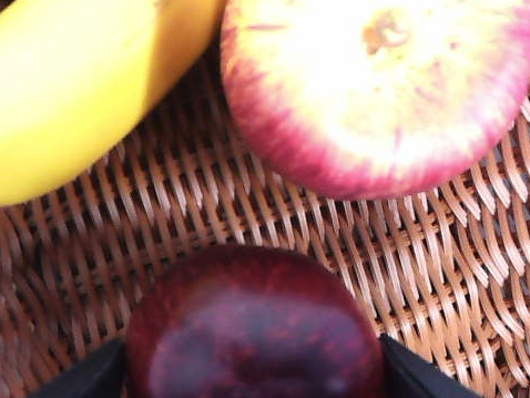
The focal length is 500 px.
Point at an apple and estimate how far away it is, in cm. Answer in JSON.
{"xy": [381, 69], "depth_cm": 9.9}
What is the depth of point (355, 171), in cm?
10.3
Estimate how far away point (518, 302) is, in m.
0.15
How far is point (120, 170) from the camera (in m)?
0.15
